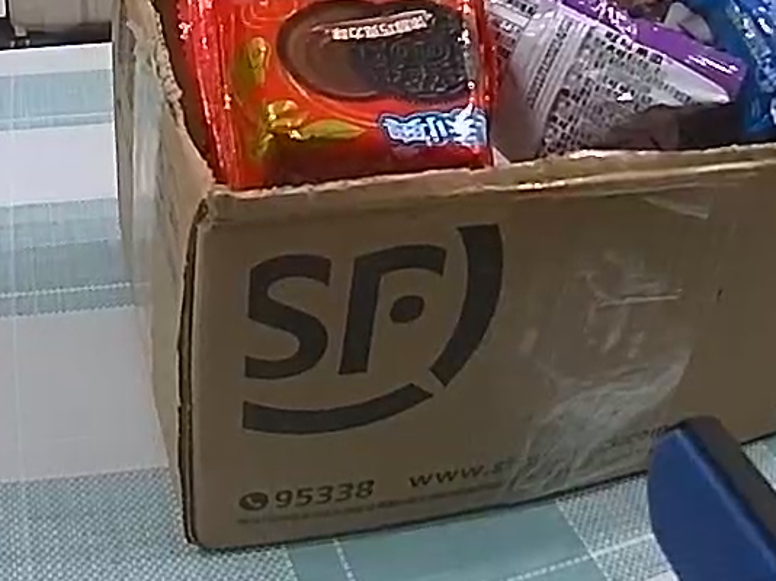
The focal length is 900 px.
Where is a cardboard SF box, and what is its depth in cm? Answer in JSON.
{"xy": [416, 346], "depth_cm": 18.2}
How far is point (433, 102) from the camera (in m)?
0.185
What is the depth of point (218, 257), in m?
0.163
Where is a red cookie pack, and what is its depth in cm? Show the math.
Pixel: (311, 90)
Edges: (198, 92), (496, 63)
Span in pixels = √((496 - 198)² + (92 - 63)²) = 299 px
Actual span ≈ 6.7 cm
Distance from the camera = focal length × actual span / span in pixels = 900 × 6.7 / 299 = 20.2 cm
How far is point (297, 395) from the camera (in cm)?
18.2
